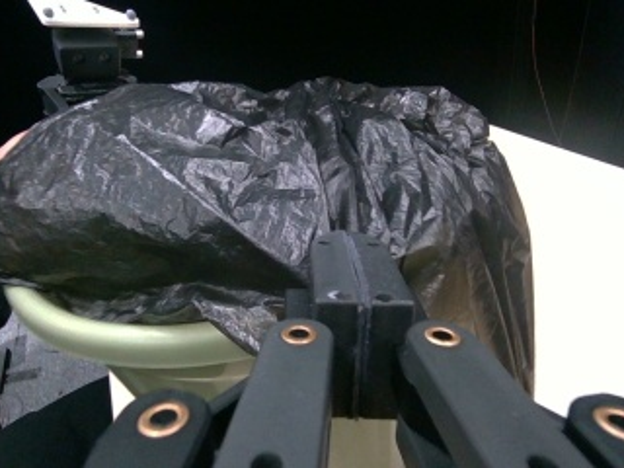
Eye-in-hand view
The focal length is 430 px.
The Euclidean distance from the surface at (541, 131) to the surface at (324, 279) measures 1727 mm.
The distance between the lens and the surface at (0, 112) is 1030 mm.
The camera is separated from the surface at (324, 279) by 91 mm.
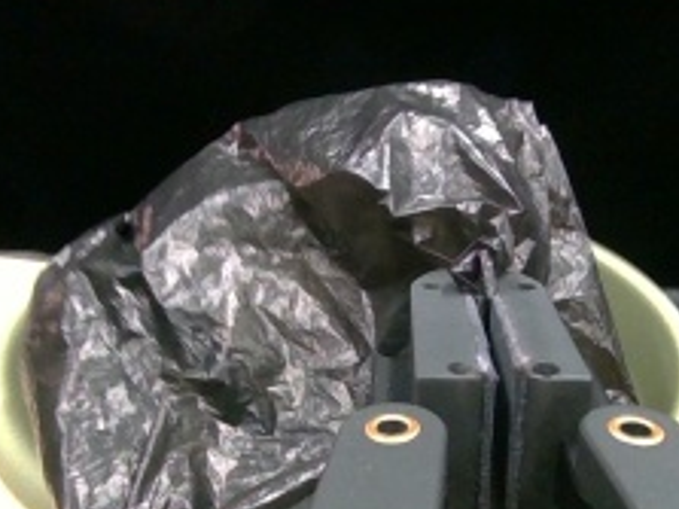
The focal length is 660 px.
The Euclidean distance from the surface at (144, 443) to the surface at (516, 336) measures 65 mm.
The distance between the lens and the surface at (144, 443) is 113 mm.
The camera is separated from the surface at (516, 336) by 88 mm.
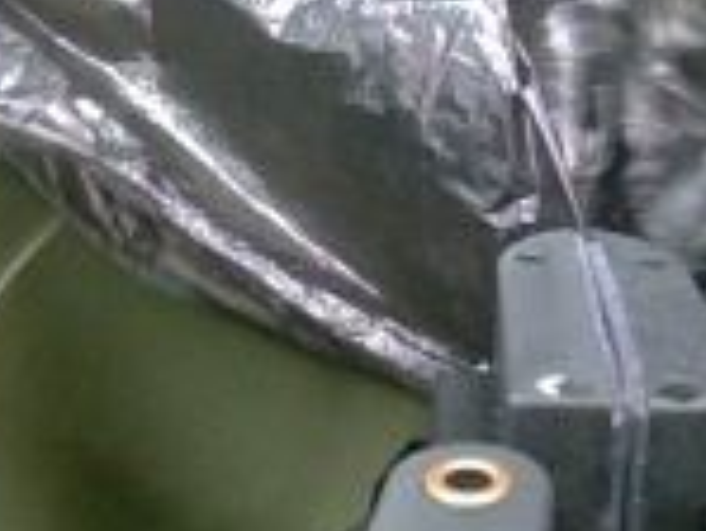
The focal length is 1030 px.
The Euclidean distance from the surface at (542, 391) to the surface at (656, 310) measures 19 mm.
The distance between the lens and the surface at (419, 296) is 164 mm.
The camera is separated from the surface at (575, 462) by 76 mm.
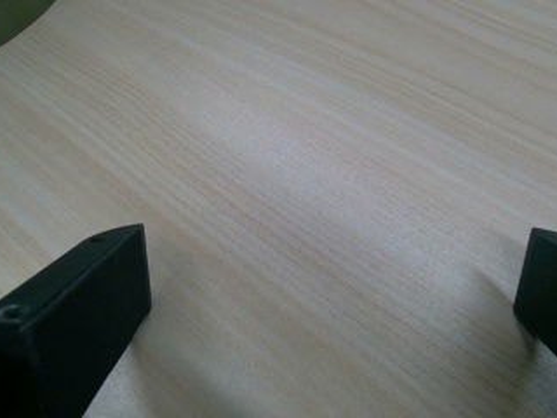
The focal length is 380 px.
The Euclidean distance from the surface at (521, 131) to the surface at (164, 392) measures 132 mm.
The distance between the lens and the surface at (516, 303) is 95 mm.
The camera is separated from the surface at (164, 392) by 93 mm.
